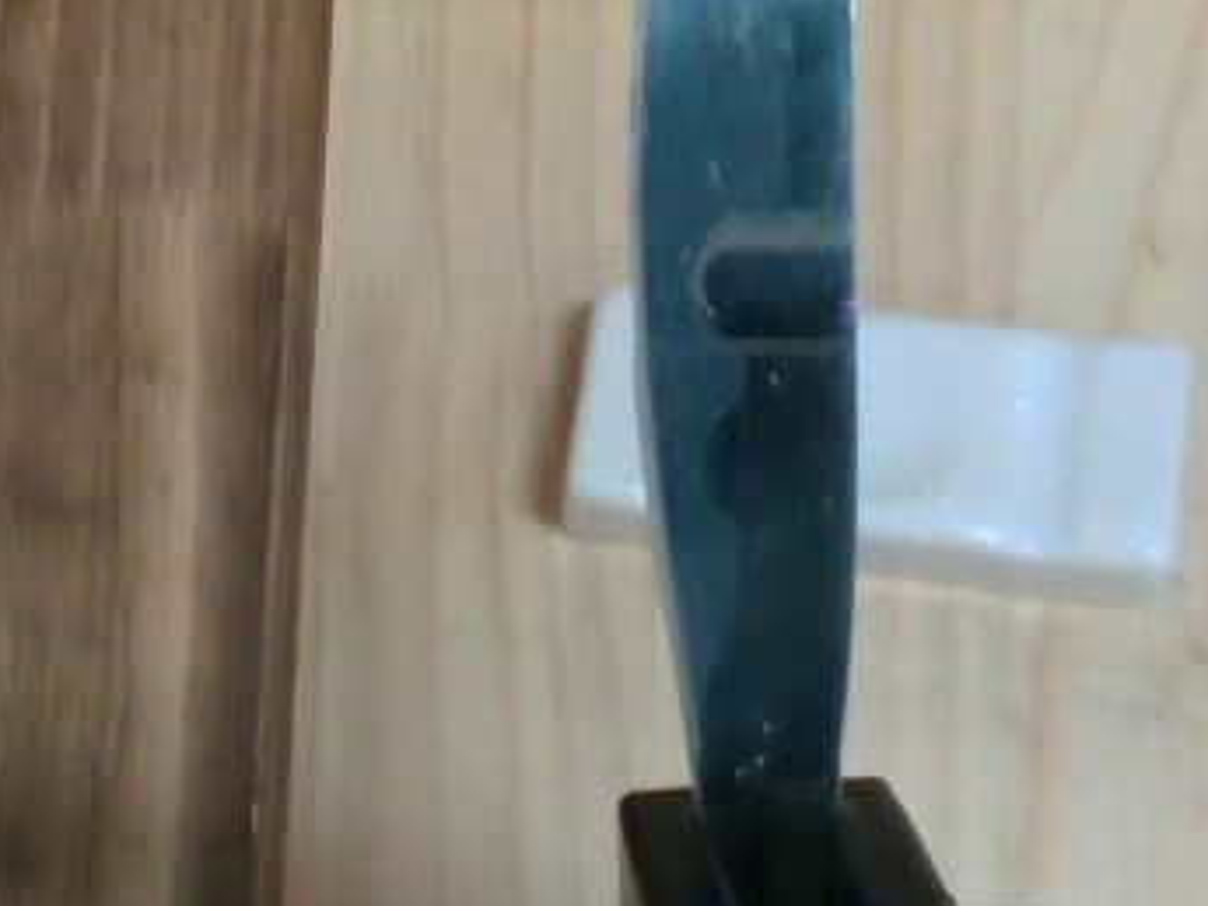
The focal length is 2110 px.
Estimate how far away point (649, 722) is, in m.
0.39
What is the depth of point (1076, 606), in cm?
37.7
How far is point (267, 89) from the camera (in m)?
0.30
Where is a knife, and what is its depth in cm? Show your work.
Pixel: (751, 351)
Edges: (639, 316), (856, 316)
Apparent span = 856 − 639 = 217 px
Actual span ≈ 1.7 cm
Distance = focal length × actual span / apparent span = 2110 × 1.7 / 217 = 16.5 cm
